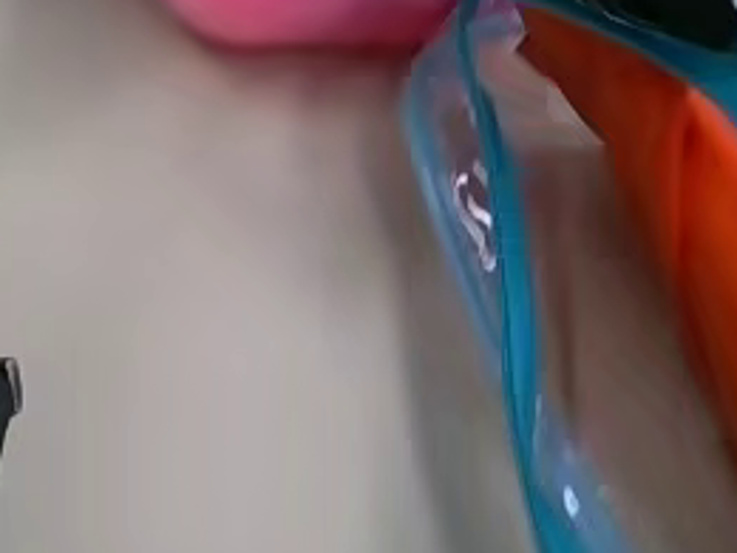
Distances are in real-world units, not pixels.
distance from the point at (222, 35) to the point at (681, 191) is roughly 4.2 inches
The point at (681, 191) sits 6.9 inches from the camera.
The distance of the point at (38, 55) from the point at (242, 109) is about 1.9 inches.
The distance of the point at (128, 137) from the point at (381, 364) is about 2.9 inches.
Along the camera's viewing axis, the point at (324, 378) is 7.6 inches out.
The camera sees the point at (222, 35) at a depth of 9.3 inches.
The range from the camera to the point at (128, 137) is 9.0 inches.
